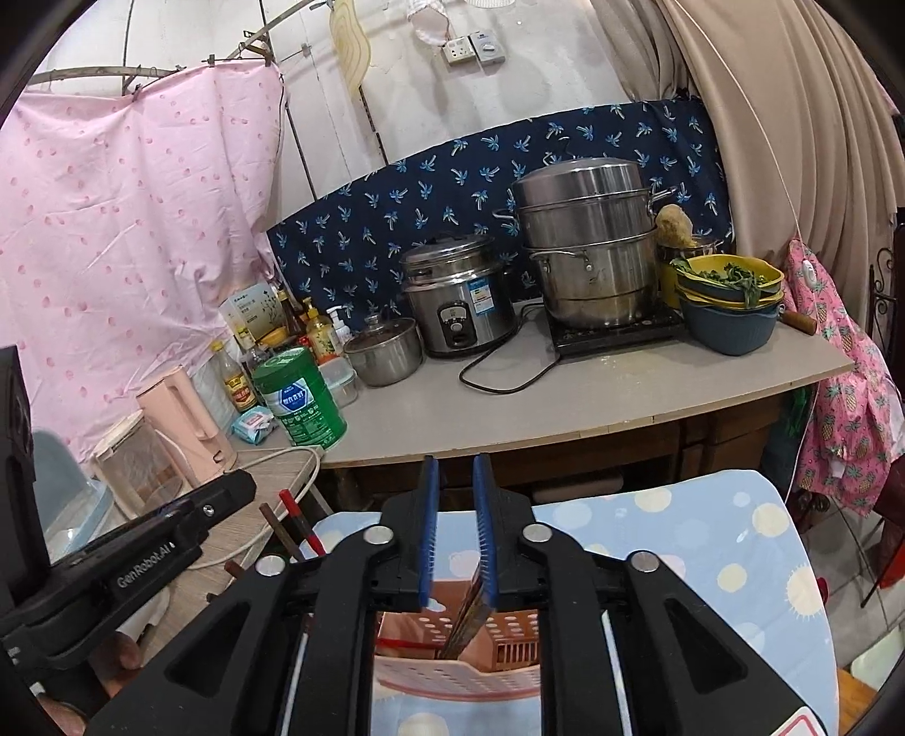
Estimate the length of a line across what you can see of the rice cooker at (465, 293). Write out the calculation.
True span ≈ 21.9 cm
Opposite edges: (411, 306), (504, 285)
Apparent span = √((504 − 411)² + (306 − 285)²) = 95 px
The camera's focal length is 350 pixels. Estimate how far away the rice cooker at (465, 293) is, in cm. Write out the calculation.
Depth = focal length × true span / apparent span = 350 × 21.9 / 95 = 80.7 cm
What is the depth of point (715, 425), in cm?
56.4
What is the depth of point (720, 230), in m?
0.67
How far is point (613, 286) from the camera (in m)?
0.58
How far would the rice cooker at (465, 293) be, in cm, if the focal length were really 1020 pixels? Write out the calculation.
Depth = focal length × true span / apparent span = 1020 × 21.9 / 95 = 235.1 cm
